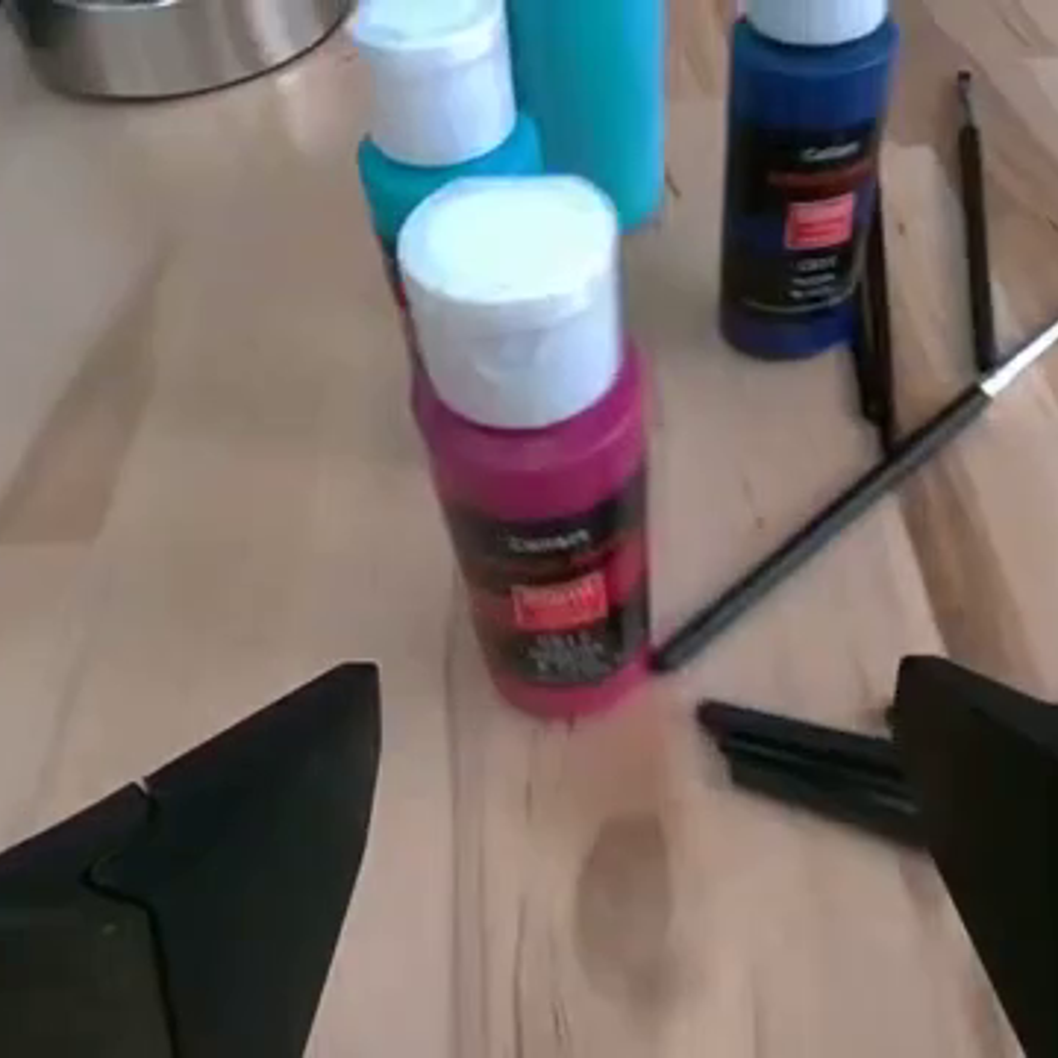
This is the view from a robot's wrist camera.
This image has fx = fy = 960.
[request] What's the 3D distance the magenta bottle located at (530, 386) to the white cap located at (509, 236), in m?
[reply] 0.018 m
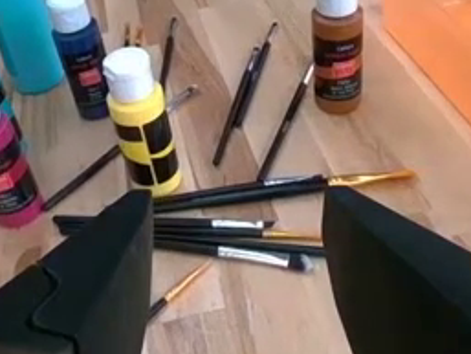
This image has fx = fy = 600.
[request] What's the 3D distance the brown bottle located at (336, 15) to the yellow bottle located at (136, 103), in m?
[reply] 0.142 m
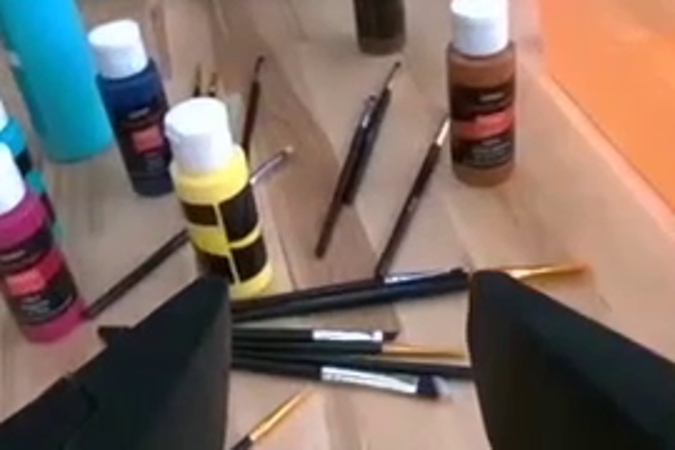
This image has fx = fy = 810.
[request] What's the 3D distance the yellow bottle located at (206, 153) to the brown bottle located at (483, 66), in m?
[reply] 0.143 m
